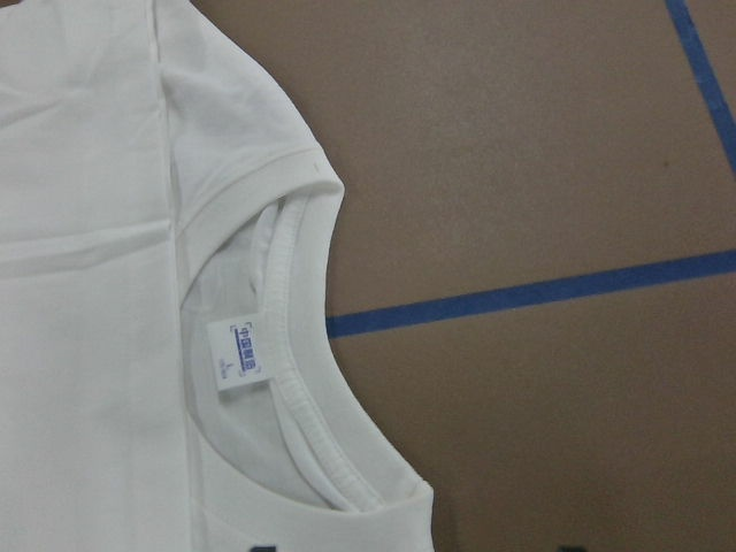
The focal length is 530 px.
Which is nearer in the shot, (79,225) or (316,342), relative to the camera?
(316,342)

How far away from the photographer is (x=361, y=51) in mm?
288

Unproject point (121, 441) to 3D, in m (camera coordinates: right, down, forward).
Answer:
(-0.108, 0.073, 0.232)

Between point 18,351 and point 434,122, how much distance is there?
9.02 inches

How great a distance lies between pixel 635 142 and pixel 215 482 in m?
0.25

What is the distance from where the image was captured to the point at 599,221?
24.8 centimetres

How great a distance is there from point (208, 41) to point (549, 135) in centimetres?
19.3

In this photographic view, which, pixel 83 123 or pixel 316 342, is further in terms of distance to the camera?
pixel 83 123

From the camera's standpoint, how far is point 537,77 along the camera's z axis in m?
0.27

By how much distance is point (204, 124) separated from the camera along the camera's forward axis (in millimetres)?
282

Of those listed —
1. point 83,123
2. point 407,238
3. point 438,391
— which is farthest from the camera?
point 83,123

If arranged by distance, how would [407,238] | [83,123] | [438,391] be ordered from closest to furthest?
1. [438,391]
2. [407,238]
3. [83,123]

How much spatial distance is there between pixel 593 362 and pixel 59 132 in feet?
0.97

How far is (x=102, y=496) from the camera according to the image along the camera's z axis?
22.6 cm

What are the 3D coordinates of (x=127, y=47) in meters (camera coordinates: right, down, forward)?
(-0.138, -0.129, 0.303)

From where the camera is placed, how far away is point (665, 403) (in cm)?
22.1

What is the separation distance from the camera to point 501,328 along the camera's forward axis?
0.24 metres

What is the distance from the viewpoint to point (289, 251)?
25.3 cm

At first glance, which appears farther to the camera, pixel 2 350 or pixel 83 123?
pixel 83 123

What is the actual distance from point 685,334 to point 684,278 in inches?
0.99

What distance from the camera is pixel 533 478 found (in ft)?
0.71

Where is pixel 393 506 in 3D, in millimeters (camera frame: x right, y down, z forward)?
(10, 95, 217)

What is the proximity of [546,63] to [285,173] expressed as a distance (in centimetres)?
14.6
